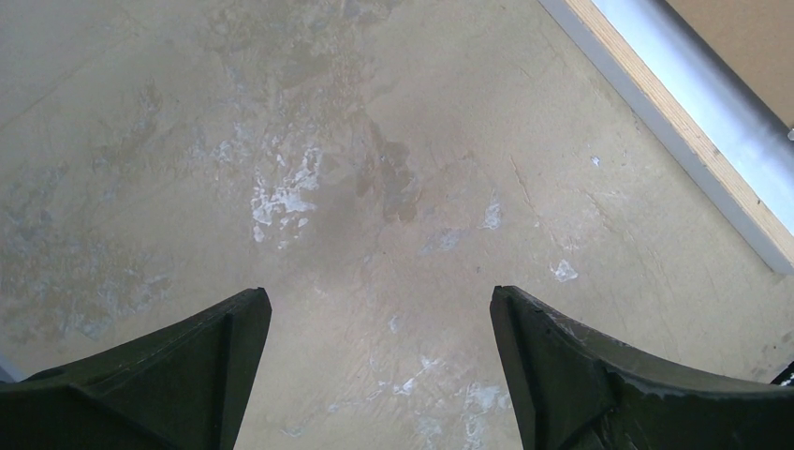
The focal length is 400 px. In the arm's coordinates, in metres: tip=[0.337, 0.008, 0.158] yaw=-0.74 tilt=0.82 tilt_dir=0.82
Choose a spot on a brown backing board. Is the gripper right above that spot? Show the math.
Brown backing board: pixel (745, 27)
Spot straight below the gripper: (388, 261)
Offset right in the picture ≈ 0.266 m
Offset up in the picture ≈ 0.175 m
Picture right, in the arm's axes = (cos(yaw), sin(yaw)) = (cos(-0.74), sin(-0.74)) = (0.738, -0.674)
Picture up, in the arm's axes = (-sin(yaw), cos(yaw)) = (0.674, 0.738)
Move = offset right * picture right + offset up * picture up = 0.266 * (0.738, -0.674) + 0.175 * (0.674, 0.738) = (0.314, -0.050) m
New position = tip + move = (0.337, 0.008) + (0.314, -0.050) = (0.651, -0.042) m
Distance to move = sqrt(0.314^2 + (-0.050)^2) = 0.318 m
Lined up (within 0.02 m)? 0.318 >= 0.02, so no
